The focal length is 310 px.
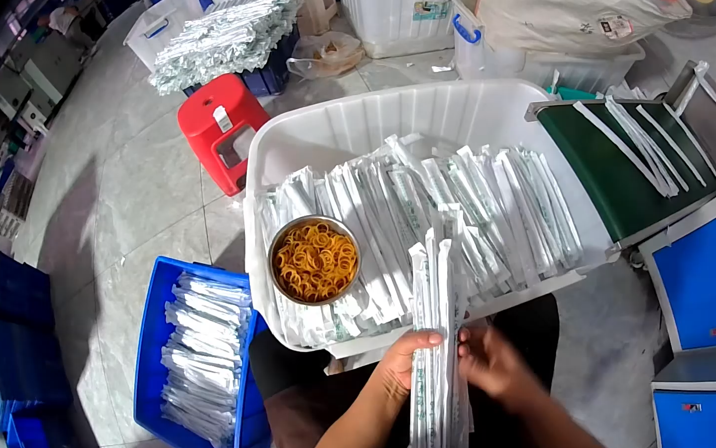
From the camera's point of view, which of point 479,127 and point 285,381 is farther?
point 479,127

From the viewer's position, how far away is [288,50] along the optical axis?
1202 millimetres

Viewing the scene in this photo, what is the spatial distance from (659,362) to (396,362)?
111.1 cm

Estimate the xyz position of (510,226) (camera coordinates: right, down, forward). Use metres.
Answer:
(0.322, -0.001, 0.591)

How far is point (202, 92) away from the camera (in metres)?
0.922

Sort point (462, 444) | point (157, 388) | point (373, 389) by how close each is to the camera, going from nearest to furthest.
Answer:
point (462, 444) → point (373, 389) → point (157, 388)

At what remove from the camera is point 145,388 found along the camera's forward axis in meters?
0.666

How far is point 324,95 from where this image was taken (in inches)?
48.77

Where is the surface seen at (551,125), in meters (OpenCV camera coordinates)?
(0.390, -0.221, 0.517)

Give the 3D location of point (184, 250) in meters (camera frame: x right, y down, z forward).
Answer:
(-0.682, 0.082, 1.052)

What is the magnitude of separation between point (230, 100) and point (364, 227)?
65.9 centimetres

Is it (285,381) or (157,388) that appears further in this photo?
(157,388)

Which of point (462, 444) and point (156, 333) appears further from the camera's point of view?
point (156, 333)

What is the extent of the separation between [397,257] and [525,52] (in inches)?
28.67

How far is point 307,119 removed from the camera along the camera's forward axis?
2.104 feet

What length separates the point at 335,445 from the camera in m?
0.288

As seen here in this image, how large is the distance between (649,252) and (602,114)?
1.812 feet

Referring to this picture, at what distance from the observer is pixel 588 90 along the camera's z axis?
0.802m

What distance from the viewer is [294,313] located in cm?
46.9

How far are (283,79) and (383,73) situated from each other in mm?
450

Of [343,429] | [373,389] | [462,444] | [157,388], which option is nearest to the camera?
[462,444]

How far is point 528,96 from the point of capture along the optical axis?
60.7 cm

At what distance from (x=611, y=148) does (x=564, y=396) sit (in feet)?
2.387
